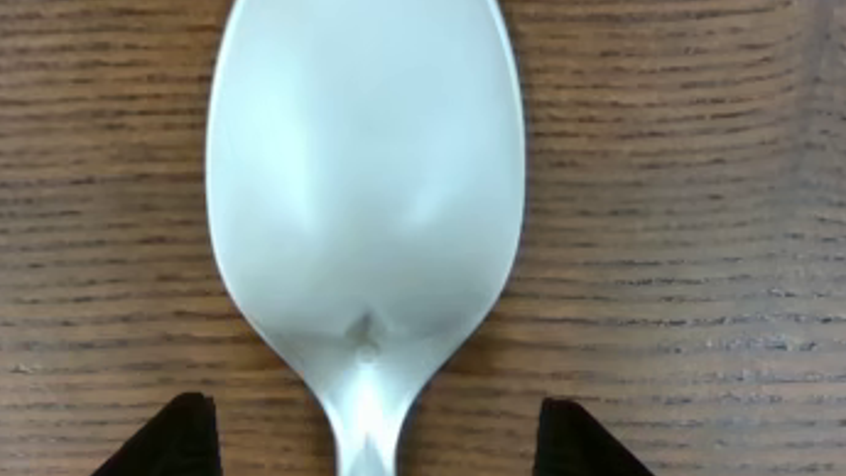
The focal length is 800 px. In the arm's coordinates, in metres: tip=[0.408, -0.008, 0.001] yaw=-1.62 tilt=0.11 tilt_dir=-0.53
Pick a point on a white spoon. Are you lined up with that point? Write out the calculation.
White spoon: pixel (364, 106)
Going straight down, the gripper lands at: (371, 402)
Error right in the image ≈ -0.001 m
Error up in the image ≈ 0.038 m
Image right, in the arm's axes = (cos(yaw), sin(yaw)) = (cos(-1.62), sin(-1.62)) = (-0.049, -0.999)
Image up, in the arm's axes = (-sin(yaw), cos(yaw)) = (0.999, -0.049)
Move = error right * image right + error up * image up = -0.001 * (-0.049, -0.999) + 0.038 * (0.999, -0.049) = (0.038, -0.001) m
Goal = tip + move = (0.408, -0.008) + (0.038, -0.001) = (0.446, -0.009) m
Length of the move = sqrt(0.038^2 + (-0.001)^2) = 0.038 m
Lined up (within 0.02 m)? 0.038 >= 0.02, so no
